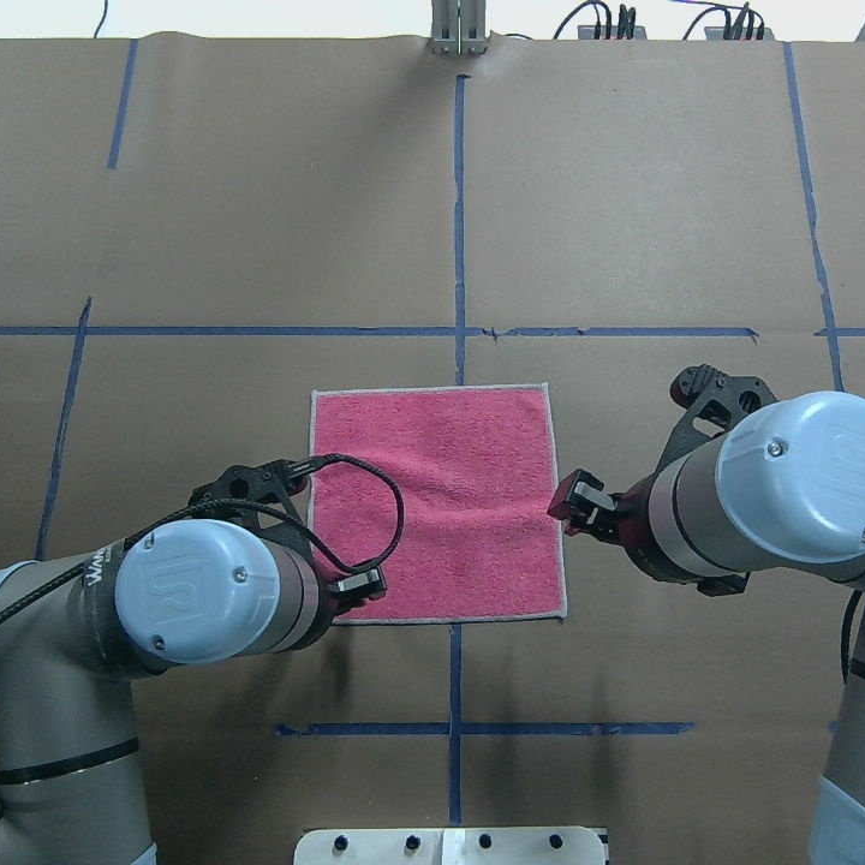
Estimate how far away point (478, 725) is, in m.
0.759
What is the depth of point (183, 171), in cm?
97.2
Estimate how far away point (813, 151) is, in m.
0.982
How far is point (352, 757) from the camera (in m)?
0.746
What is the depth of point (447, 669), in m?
0.777
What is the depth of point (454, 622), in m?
0.789
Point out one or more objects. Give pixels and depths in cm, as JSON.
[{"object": "grey aluminium post", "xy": [458, 27], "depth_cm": 98.9}]
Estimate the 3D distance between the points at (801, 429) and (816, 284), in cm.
62.5
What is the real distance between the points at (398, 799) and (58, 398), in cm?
52.4
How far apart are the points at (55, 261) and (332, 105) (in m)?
0.364
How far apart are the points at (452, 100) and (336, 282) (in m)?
0.279
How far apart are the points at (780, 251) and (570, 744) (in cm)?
57.4
